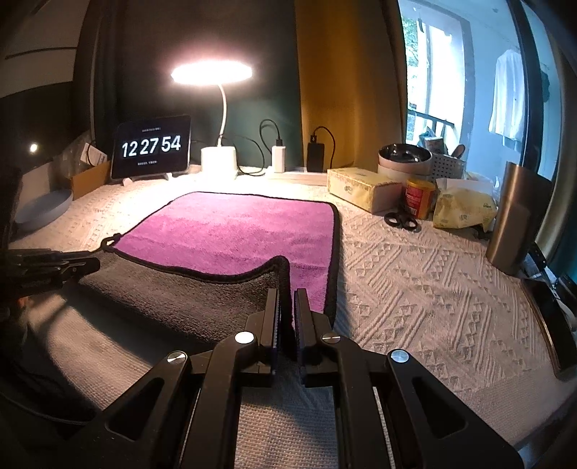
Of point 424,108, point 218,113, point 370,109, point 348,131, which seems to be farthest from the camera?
point 424,108

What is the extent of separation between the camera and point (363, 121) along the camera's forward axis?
1.472ft

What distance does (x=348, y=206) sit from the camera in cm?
39.0

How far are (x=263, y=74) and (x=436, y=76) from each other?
2340mm

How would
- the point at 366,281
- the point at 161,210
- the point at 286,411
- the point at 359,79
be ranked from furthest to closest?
the point at 359,79
the point at 161,210
the point at 366,281
the point at 286,411

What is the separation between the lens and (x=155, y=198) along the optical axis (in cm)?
40.3

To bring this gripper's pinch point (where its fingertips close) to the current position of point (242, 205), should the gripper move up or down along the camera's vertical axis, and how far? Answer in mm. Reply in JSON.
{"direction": "up", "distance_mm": 88}

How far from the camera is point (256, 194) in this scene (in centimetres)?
41.2

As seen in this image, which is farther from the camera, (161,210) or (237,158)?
(237,158)

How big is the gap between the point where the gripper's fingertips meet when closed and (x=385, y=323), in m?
0.098

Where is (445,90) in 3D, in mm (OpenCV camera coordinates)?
(1646, -1504, 1467)

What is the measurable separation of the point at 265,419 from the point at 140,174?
63.0cm

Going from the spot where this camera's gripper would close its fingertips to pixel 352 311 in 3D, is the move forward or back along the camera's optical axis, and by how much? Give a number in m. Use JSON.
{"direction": "forward", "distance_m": 0.050}

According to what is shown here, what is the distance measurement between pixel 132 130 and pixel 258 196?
18.84 inches

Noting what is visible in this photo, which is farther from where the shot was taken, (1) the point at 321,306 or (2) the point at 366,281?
(2) the point at 366,281

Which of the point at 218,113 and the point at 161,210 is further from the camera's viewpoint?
the point at 218,113

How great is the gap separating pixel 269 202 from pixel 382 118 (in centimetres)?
34.4

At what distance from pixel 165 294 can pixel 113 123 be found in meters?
0.766

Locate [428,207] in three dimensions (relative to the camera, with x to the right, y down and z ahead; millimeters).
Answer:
(257, -51, 340)

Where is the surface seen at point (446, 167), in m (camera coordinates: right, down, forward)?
(0.362, -0.153, 0.387)

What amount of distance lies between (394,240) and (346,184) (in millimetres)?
153

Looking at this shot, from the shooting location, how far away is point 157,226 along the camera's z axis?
29.4cm

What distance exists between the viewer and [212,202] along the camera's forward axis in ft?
1.248

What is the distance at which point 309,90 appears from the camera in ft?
1.520

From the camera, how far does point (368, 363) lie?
2.54 inches

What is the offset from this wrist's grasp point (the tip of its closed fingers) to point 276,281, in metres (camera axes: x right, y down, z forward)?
(-0.008, -0.003, 0.036)

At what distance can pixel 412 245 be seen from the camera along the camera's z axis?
27.4 centimetres
